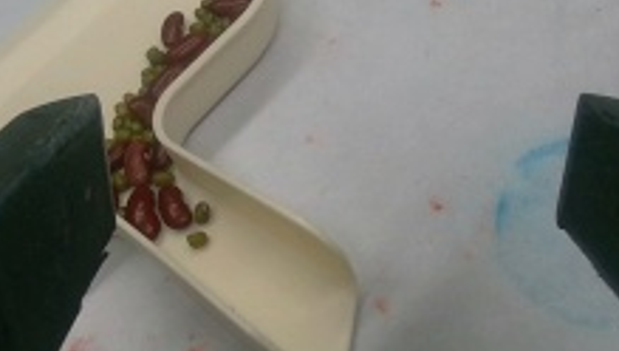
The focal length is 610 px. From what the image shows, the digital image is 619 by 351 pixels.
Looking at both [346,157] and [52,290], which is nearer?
[52,290]

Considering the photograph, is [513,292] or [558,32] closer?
[513,292]

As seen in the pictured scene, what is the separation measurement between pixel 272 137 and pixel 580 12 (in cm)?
9.5

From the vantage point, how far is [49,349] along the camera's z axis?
83 millimetres

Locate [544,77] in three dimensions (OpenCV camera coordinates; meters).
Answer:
(0.064, -0.026, 0.166)

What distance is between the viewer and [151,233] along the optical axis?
6.42 inches

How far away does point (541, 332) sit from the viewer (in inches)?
5.17

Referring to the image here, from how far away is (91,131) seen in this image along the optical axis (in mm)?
99

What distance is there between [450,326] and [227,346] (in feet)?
0.170

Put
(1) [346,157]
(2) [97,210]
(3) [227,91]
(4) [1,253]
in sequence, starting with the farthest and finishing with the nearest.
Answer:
(3) [227,91], (1) [346,157], (2) [97,210], (4) [1,253]

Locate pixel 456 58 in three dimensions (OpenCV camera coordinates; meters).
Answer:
(0.042, -0.034, 0.177)

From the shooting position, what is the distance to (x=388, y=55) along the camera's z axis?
0.183m

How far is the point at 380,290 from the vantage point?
14.4 cm

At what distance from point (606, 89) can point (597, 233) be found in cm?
8.1

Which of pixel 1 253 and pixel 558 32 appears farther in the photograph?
pixel 558 32

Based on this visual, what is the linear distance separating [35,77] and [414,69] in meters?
0.132

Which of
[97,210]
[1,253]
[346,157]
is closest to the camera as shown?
[1,253]

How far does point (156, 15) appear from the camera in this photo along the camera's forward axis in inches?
8.58

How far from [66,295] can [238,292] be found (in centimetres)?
6.6

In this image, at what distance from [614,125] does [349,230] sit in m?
0.077

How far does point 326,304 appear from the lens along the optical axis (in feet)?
0.475

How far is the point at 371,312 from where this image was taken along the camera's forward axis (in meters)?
0.141

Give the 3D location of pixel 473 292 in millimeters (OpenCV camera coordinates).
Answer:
(37, 27, 139)
